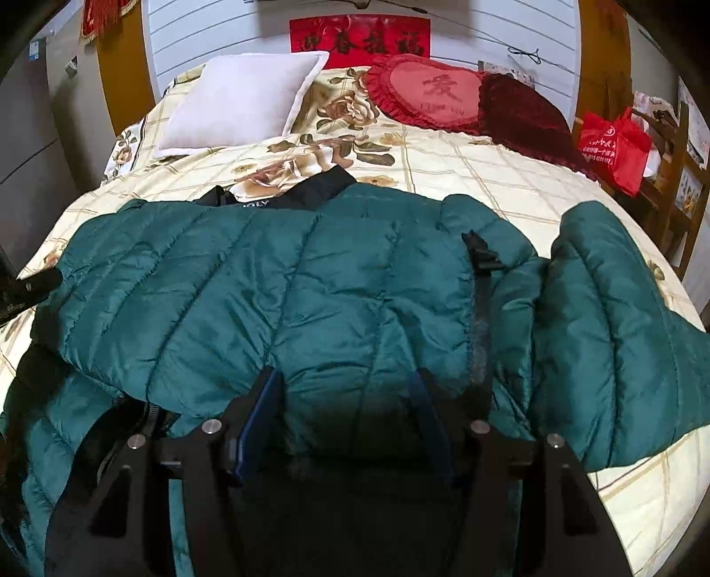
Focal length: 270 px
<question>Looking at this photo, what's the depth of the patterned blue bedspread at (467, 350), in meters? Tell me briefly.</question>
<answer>I can't see the patterned blue bedspread here.</answer>
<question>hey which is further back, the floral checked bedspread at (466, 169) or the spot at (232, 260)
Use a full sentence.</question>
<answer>As for the floral checked bedspread at (466, 169) and the spot at (232, 260), the farther away is the floral checked bedspread at (466, 169).</answer>
